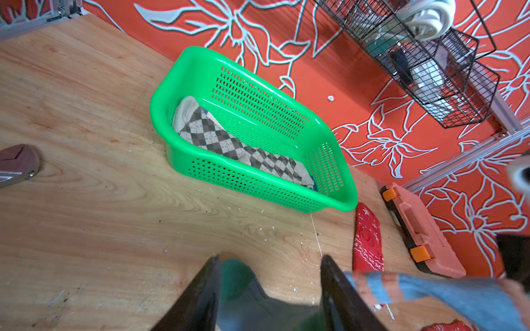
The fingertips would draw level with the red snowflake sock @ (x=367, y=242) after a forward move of 25 cm.
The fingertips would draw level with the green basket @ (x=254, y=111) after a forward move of 39 cm.
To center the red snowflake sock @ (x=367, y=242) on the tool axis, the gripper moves 24 cm right and 28 cm down.
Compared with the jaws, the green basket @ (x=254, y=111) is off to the left.
